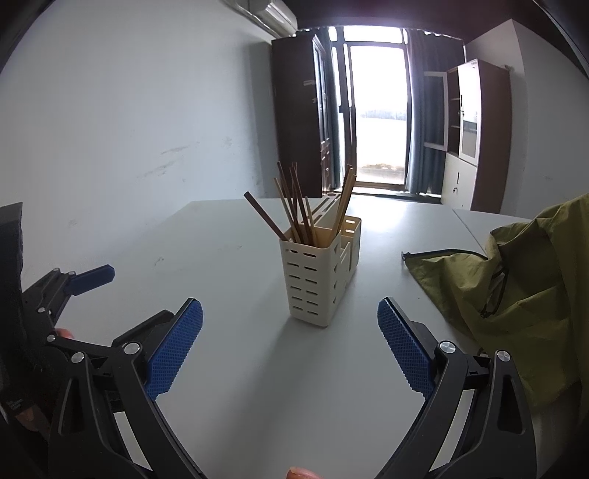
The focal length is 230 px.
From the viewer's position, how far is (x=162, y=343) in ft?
0.241

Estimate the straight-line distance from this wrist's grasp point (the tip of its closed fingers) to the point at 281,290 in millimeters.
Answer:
358

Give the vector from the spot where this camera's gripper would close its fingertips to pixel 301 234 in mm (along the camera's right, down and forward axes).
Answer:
(10, -48, 212)

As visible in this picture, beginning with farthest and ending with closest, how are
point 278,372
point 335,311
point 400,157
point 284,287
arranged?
1. point 400,157
2. point 284,287
3. point 335,311
4. point 278,372

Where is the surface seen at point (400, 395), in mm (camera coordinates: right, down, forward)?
(156, 226, 249)

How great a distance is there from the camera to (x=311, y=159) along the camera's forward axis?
7.238 ft

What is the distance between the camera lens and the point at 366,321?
38.6 centimetres

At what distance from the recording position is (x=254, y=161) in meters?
1.774

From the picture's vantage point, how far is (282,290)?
1.571 feet

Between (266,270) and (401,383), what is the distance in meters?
0.389

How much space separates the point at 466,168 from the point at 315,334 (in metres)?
2.460

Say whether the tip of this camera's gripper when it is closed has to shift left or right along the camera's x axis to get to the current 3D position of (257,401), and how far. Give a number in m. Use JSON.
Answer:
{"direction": "left", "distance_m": 0.055}

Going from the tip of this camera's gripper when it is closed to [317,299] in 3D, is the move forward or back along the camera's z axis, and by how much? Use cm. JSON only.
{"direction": "forward", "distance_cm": 21.4}

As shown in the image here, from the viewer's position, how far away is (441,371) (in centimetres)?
6.2

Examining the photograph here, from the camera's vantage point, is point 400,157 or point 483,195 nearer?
point 483,195

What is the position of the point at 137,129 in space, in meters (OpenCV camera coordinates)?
(-0.658, -0.471, 0.694)

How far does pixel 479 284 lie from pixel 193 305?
1.384ft

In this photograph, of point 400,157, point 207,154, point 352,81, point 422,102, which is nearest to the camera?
point 207,154

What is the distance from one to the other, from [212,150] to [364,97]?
2.525 meters

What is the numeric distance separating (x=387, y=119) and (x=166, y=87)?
2.914 metres

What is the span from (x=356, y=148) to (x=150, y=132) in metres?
2.908

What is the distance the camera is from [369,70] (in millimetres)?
2381

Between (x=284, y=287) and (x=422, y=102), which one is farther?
(x=422, y=102)

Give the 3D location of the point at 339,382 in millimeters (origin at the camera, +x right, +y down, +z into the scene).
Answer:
(68, 210, 288)

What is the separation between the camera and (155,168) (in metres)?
0.852

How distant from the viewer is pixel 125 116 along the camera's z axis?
61.5 centimetres
